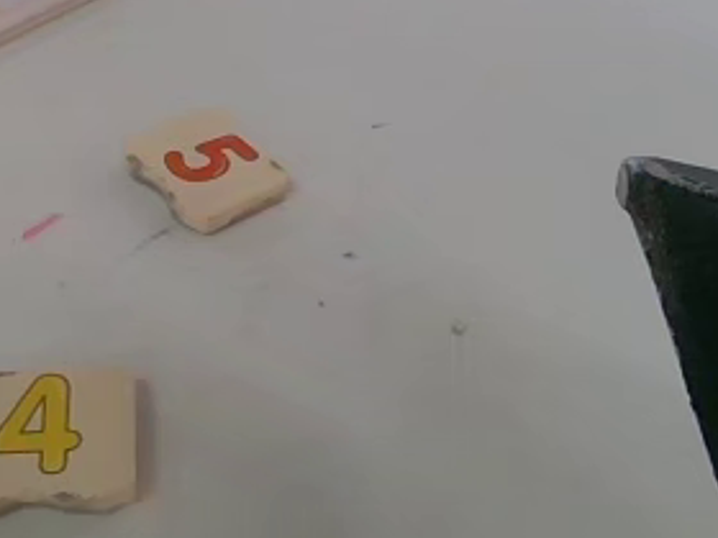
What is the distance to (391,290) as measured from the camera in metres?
0.216

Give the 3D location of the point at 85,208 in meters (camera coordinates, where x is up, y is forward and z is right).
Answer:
(0.013, 0.222, -0.062)

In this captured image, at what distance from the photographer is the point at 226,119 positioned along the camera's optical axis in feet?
0.805

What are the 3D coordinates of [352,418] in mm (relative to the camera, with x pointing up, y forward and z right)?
(-27, 190, -2)

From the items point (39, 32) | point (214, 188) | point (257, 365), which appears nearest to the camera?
point (257, 365)

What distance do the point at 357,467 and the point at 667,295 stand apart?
0.091 metres

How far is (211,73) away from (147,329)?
0.094 metres

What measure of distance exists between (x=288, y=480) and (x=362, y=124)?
0.354 feet

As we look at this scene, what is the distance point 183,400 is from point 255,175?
6.3 cm

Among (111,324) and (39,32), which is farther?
(39,32)

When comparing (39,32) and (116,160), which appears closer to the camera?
(116,160)

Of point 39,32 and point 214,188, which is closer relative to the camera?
point 214,188

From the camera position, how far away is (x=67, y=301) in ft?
0.660

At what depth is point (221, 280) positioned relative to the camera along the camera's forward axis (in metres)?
0.211

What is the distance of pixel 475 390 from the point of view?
0.199 meters

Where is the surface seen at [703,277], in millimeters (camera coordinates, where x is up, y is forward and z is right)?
(0, 96, 30)

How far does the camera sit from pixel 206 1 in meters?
0.295

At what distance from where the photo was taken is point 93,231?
0.217 metres

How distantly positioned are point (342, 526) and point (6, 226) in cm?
9.9

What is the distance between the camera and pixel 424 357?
203 mm

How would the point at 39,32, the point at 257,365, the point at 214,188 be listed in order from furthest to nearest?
1. the point at 39,32
2. the point at 214,188
3. the point at 257,365

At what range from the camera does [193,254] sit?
21.6 centimetres

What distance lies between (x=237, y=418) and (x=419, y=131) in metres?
0.101
